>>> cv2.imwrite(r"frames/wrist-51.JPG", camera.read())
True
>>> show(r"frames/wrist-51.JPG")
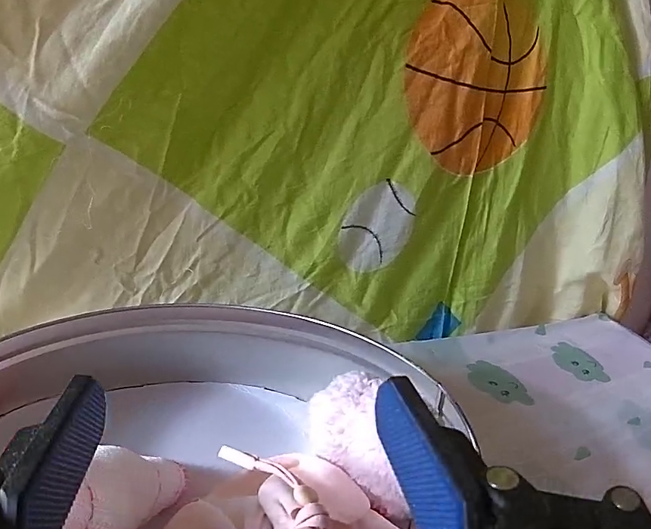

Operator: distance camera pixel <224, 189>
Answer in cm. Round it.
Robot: Approximately 32 cm.
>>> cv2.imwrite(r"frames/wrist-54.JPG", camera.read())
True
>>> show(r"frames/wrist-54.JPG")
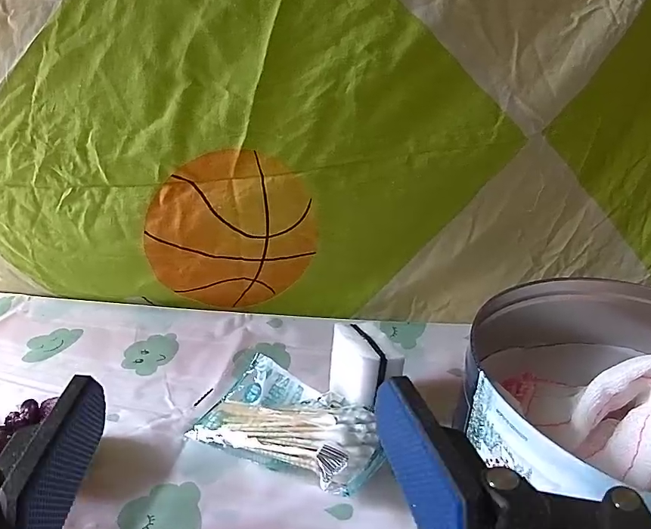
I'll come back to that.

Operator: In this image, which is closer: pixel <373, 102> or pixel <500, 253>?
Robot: Pixel <373, 102>.
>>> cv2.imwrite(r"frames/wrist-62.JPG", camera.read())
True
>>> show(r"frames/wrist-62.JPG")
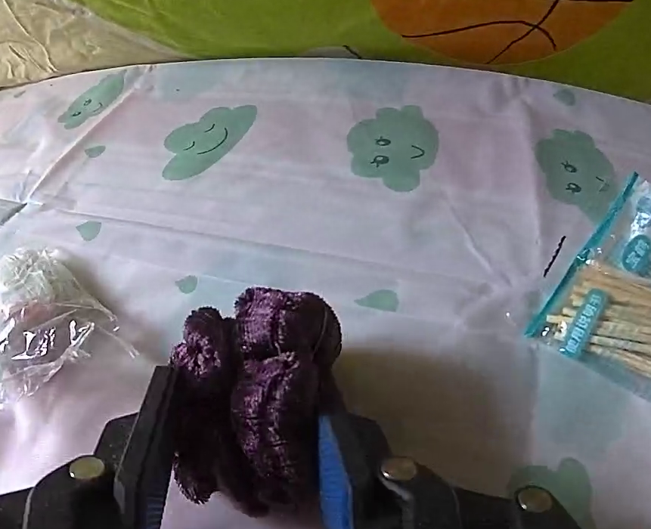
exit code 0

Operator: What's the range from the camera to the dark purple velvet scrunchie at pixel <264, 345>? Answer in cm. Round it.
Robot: Approximately 11 cm.
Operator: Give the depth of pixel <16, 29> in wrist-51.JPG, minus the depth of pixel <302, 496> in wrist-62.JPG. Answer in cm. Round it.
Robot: 11 cm.
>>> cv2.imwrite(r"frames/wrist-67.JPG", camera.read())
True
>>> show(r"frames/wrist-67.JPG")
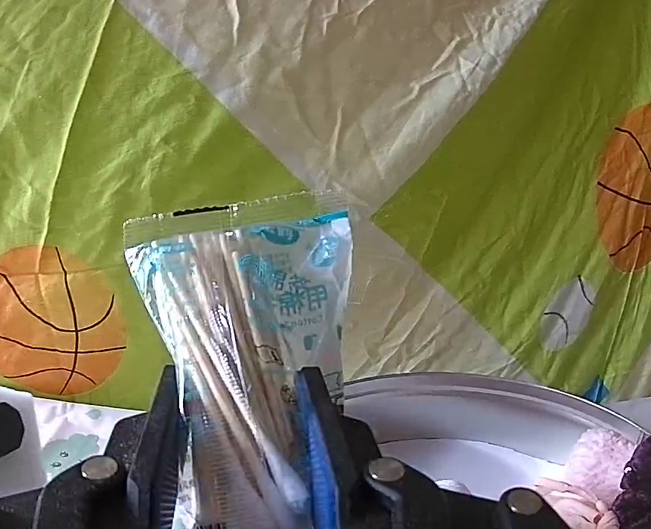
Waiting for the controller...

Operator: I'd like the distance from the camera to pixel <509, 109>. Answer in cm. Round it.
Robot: Approximately 34 cm.
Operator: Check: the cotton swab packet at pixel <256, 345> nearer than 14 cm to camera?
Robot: Yes.
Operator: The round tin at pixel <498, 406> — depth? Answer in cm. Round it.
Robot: Approximately 34 cm.
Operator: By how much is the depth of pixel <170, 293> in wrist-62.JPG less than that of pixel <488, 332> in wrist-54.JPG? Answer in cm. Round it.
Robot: 15 cm.
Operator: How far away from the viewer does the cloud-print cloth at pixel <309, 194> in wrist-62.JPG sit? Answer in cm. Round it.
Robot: Approximately 20 cm.
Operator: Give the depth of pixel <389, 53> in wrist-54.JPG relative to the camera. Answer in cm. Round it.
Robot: Approximately 31 cm.
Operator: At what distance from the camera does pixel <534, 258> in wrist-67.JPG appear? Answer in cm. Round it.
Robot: Approximately 38 cm.
